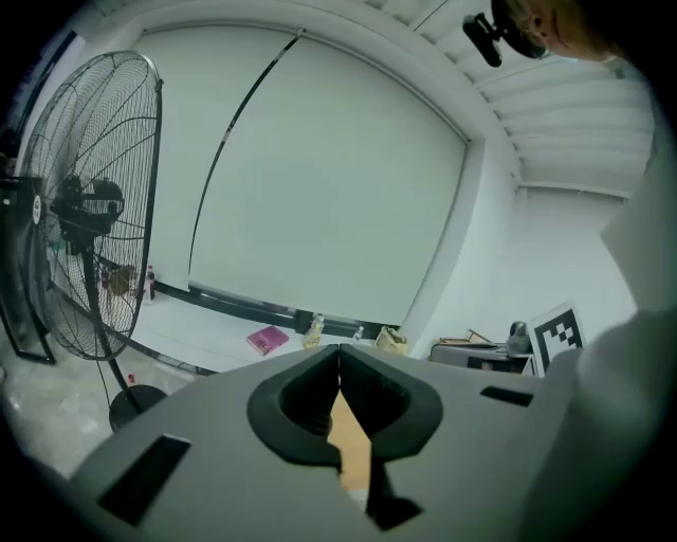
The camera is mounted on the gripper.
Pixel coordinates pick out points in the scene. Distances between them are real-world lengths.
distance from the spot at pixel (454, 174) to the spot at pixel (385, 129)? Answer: 79.0 cm
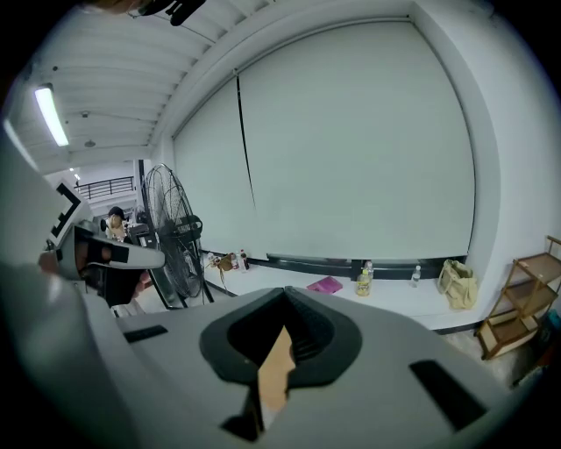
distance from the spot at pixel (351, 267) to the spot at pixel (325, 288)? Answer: 27.5 cm
